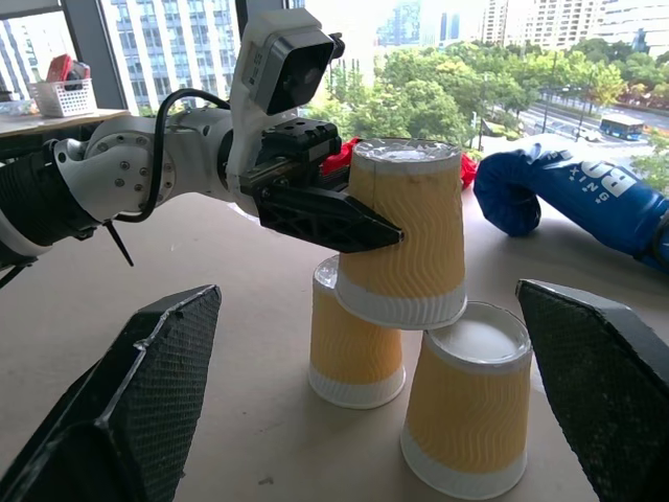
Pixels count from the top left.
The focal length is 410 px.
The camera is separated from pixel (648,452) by 6.1 cm.
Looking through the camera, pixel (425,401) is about 21.1 cm away.
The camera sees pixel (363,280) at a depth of 21.1 cm.
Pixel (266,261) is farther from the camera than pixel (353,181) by 25.2 cm.
